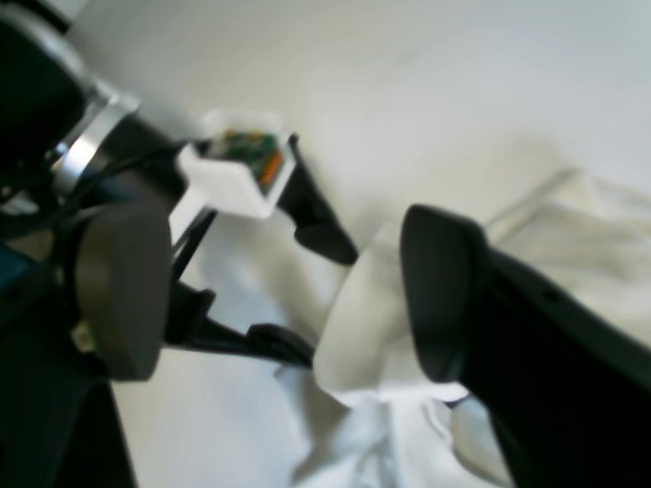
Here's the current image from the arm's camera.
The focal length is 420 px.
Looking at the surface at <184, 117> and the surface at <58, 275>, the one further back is the surface at <184, 117>.
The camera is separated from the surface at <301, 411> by 246 mm.
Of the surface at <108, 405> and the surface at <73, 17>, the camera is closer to the surface at <108, 405>.
